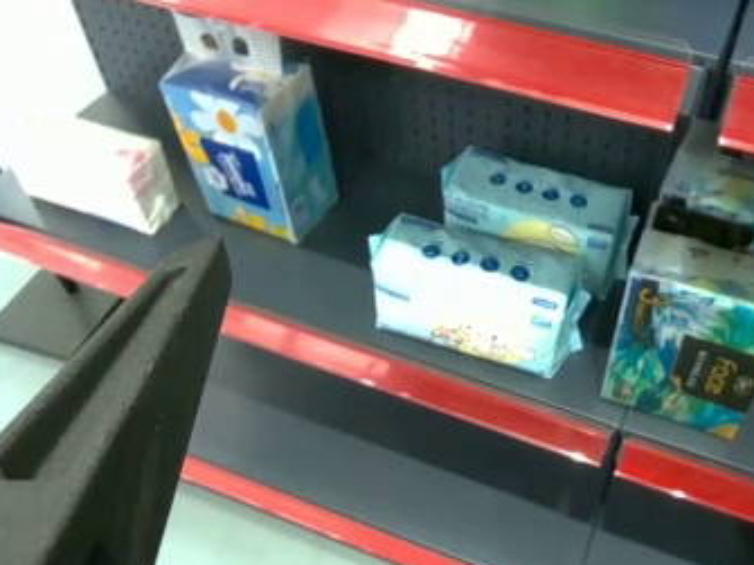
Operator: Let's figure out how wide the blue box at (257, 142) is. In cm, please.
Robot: approximately 15.6 centimetres
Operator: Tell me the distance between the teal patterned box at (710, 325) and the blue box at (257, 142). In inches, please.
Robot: approximately 18.7 inches
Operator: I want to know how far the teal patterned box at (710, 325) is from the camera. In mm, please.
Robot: approximately 593 millimetres
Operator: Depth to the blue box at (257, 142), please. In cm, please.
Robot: approximately 75.6 centimetres
